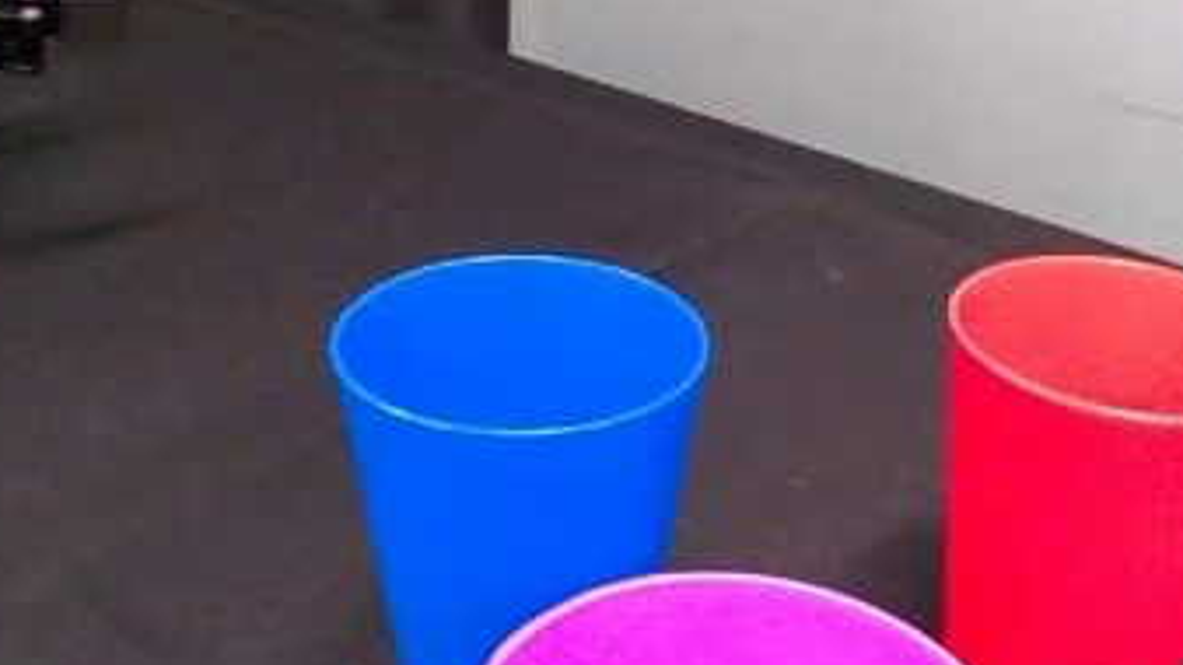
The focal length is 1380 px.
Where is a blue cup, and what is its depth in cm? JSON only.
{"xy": [516, 383], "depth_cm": 27.1}
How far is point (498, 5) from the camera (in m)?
0.978
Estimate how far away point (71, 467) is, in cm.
33.2
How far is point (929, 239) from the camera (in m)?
0.479
